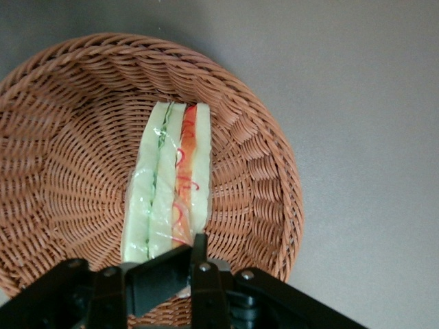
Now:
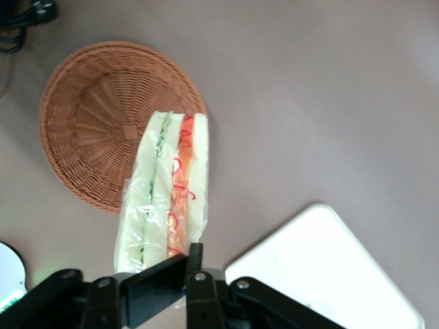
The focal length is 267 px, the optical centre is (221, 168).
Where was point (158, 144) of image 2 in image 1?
moved
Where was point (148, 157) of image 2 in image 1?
moved
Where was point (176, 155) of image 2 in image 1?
moved
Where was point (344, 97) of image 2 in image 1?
out of view
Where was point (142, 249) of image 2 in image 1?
moved
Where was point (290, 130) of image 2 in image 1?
[406, 289]
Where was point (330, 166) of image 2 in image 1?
out of view
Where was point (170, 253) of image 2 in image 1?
moved
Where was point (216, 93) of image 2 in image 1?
[313, 191]
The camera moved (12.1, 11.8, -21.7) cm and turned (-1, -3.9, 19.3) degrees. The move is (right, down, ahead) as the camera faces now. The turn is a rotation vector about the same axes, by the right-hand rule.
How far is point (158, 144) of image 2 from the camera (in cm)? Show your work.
Same point in image 1: it moved, so can't triangulate
Depth by eye ≈ 17.0 cm
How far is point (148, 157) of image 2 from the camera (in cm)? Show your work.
Same point in image 1: it moved, so can't triangulate
Depth by eye ≈ 16.6 cm
